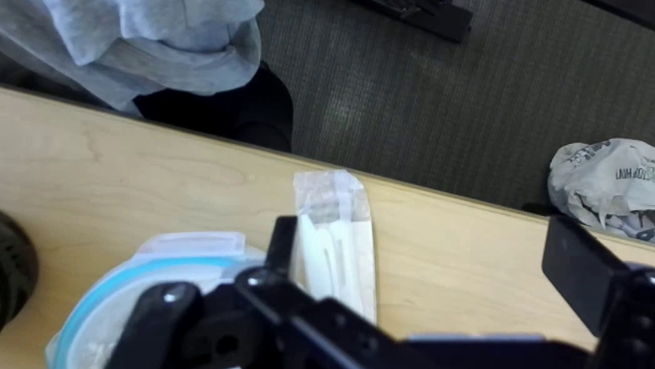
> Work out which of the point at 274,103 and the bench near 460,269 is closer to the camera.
The bench near 460,269 is closest.
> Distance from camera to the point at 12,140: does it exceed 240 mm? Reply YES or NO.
YES
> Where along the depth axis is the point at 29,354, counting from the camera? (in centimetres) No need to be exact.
Its depth is about 34 cm.
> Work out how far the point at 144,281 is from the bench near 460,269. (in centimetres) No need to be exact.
Straight line: 23 cm.
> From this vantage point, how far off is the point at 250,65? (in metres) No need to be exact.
0.31 m.
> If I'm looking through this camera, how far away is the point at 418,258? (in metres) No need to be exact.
I'd estimate 0.35 m.
